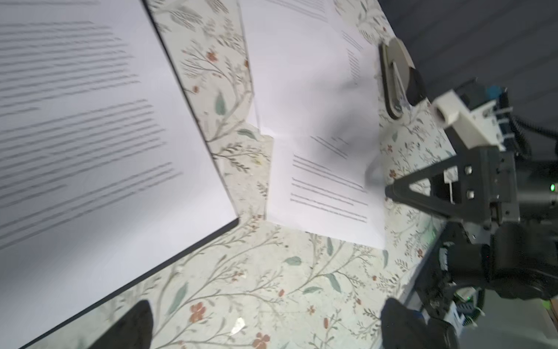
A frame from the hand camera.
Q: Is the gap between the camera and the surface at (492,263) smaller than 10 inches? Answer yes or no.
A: No
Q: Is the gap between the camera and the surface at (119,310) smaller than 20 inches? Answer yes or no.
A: Yes
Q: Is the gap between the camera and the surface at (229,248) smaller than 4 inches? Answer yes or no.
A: No
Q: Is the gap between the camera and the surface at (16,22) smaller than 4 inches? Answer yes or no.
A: No
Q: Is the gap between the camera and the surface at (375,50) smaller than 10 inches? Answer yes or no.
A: No
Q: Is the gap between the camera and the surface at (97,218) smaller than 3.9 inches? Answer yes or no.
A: No
